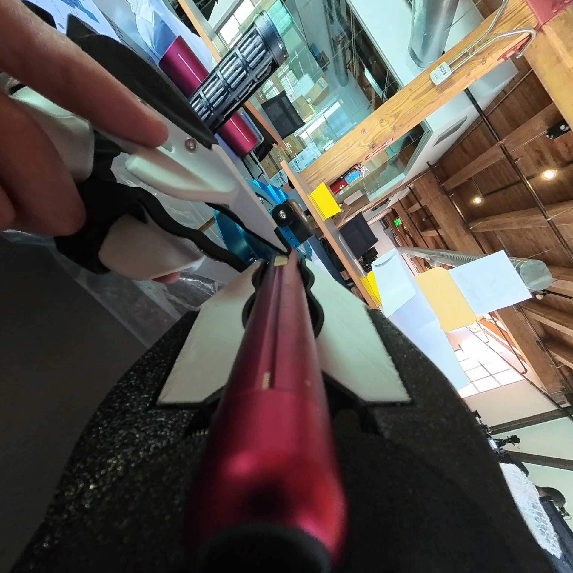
The estimated depth of the wooden beam near (403, 111) from the camera is 221 centimeters.
From where the picture was taken, the red cylinder case near (183, 65) is about 41 centimeters away.
The distance from the camera to the black bit rack near (235, 80) is 34 centimeters.
